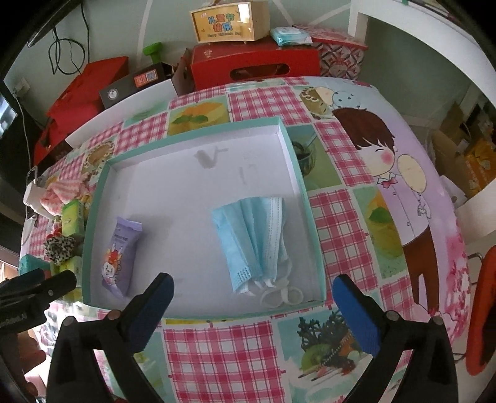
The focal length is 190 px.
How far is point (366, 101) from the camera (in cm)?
27.1
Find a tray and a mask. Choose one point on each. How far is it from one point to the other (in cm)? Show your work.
Tray: at (96, 217), depth ~ 21.8 cm
Mask: at (253, 240), depth ~ 17.3 cm
Difference across the image ~ 23.7 cm
Depth difference = 21.8 - 17.3 = 4.5 cm
Straight-line distance = sqrt(difference across the image**2 + depth difference**2) = sqrt(23.7**2 + 4.5**2) = 24.1 cm
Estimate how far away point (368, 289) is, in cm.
16.6
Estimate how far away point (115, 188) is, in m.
0.25
